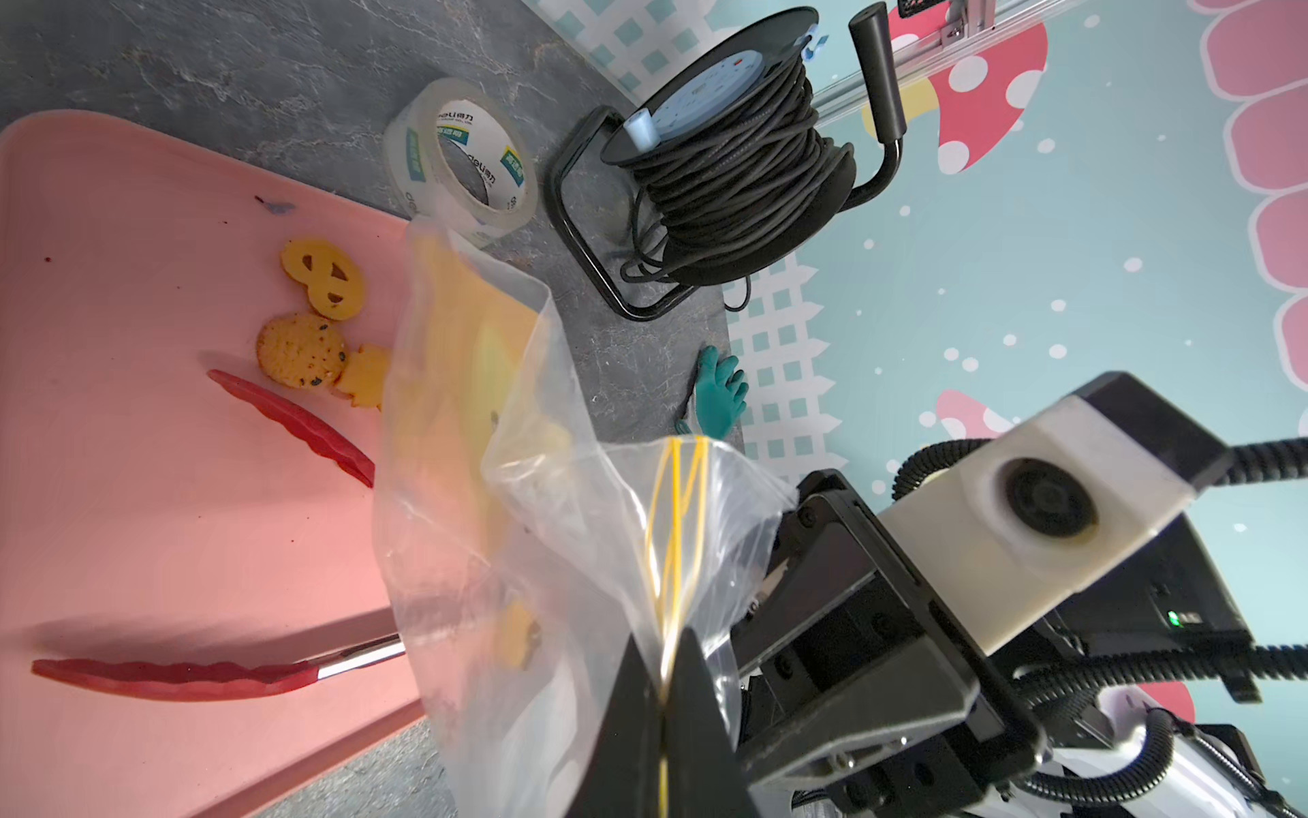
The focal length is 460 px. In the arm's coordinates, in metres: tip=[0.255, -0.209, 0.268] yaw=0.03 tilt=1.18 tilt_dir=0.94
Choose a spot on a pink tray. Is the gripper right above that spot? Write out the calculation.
Pink tray: at (188, 535)
Going straight down, the gripper lands at: (237, 610)
Offset right in the image ≈ -0.027 m
Offset up in the image ≈ 0.032 m
Image right, in the arm's axes = (cos(yaw), sin(yaw)) = (cos(0.03), sin(0.03)) = (1.000, 0.030)
Image up, in the arm's axes = (-sin(yaw), cos(yaw)) = (-0.030, 1.000)
Move = offset right · image right + offset up · image up = -0.027 · (1.000, 0.030) + 0.032 · (-0.030, 1.000) = (-0.028, 0.031) m
Goal = tip + move = (0.255, -0.209) + (-0.028, 0.031) = (0.227, -0.178) m
Distance to move = √((-0.028)² + 0.031²) = 0.042 m
Lined up (within 0.02 m)? 0.042 ≥ 0.02, so no
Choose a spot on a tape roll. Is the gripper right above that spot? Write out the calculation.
Tape roll: at (447, 103)
Going straight down, the gripper lands at: (237, 610)
Offset right in the image ≈ 0.024 m
Offset up in the image ≈ 0.310 m
Image right, in the arm's axes = (cos(yaw), sin(yaw)) = (cos(0.03), sin(0.03)) = (1.000, 0.030)
Image up, in the arm's axes = (-sin(yaw), cos(yaw)) = (-0.030, 1.000)
Move = offset right · image right + offset up · image up = 0.024 · (1.000, 0.030) + 0.310 · (-0.030, 1.000) = (0.015, 0.311) m
Goal = tip + move = (0.255, -0.209) + (0.015, 0.311) = (0.270, 0.102) m
Distance to move = √(0.015² + 0.311²) = 0.311 m
Lined up (within 0.02 m)? 0.311 ≥ 0.02, so no
